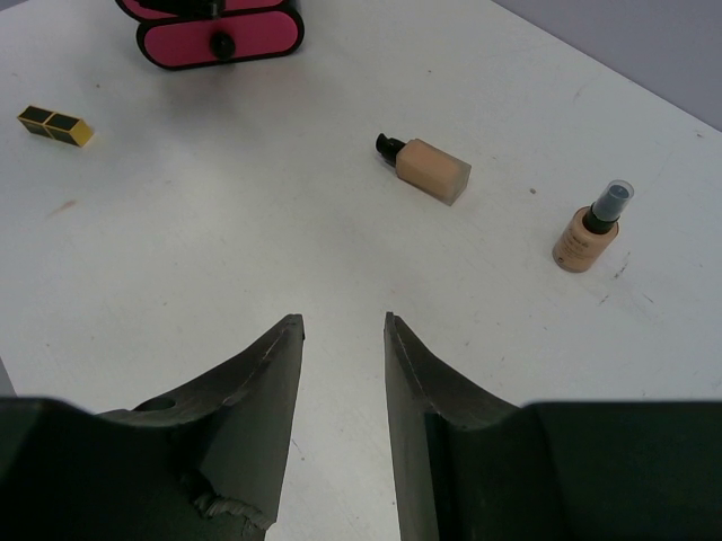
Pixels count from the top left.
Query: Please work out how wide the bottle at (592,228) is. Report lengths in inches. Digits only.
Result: 1.4
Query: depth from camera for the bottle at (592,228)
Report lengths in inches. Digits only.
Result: 13.9
